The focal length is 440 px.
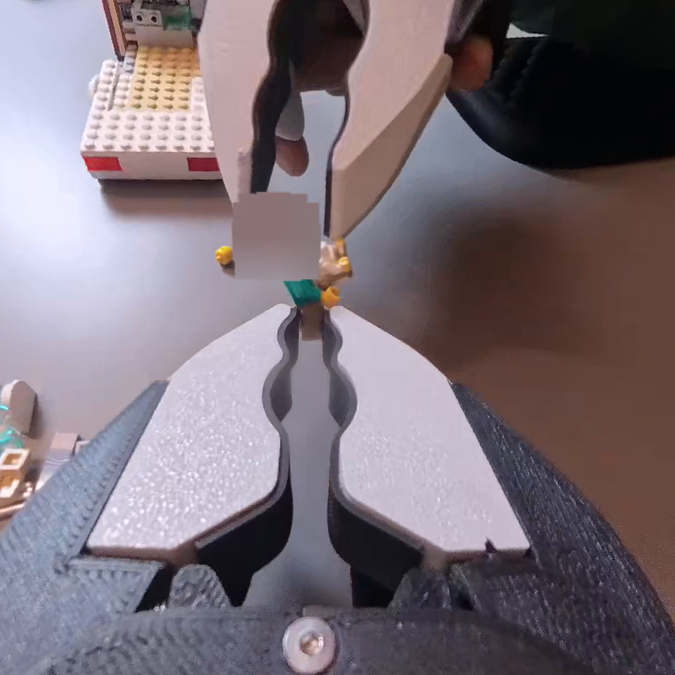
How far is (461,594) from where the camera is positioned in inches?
2.41

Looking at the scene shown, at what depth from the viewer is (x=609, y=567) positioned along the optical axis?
0.210 feet

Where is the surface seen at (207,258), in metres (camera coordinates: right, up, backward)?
(-0.063, 0.037, -0.205)

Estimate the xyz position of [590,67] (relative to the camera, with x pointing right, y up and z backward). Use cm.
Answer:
(16.8, 18.2, -31.2)

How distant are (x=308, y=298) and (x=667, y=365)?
176 mm

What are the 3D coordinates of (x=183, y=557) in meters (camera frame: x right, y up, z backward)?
(-0.022, -0.031, -0.061)

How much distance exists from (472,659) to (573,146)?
29.8cm

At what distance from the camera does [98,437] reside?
0.079 m

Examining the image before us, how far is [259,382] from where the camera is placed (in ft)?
0.310

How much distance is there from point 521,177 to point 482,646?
273 millimetres

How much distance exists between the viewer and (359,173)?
0.410ft

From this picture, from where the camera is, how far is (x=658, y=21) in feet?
0.867

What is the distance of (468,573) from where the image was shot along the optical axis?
2.44 inches

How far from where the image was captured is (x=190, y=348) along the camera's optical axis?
17.8cm

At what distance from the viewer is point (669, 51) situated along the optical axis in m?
0.287

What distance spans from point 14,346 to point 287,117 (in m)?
0.138
